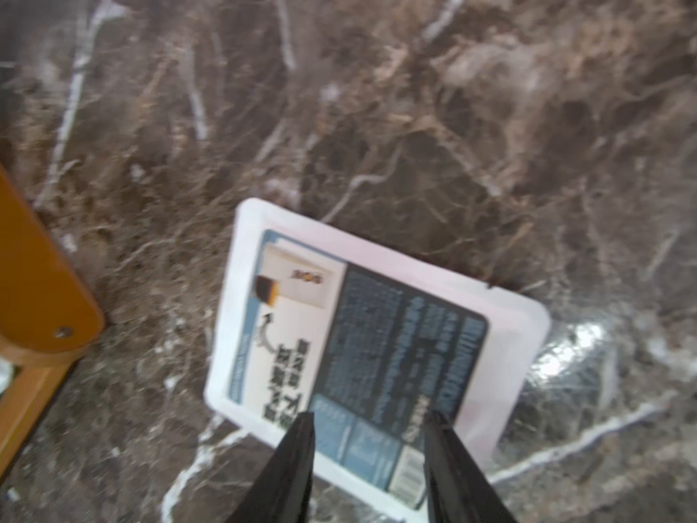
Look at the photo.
Query: So how far away from us is the grey-blue label at (359,326) in this picture? (in centimetres) No need to be exact.
Result: 11cm.
Query: What's the range from the camera to pixel (496,250)? (in centimetres) No need to be exact.
Result: 11cm.
Query: whether pixel (589,236) is farther from the viewer than pixel (100,44)
Result: No.
Query: how far away is pixel (24,306) from the camera in this shot
(in centimetres) No need to be exact.
Result: 15cm.
Query: How far away from the viewer does pixel (664,242) sit? (in centimetres) No need to be exact.
Result: 9cm.
Query: what is distance of pixel (626,105) to the camera
(in centimetres) No need to be exact.
Result: 9cm.
Query: In this image, is pixel (467,297) over 7cm away from the camera?
Result: Yes.
Query: How far is the grey-blue label at (359,326) located from pixel (496,250)? (in centimetres) No need to be exact.
Result: 6cm.
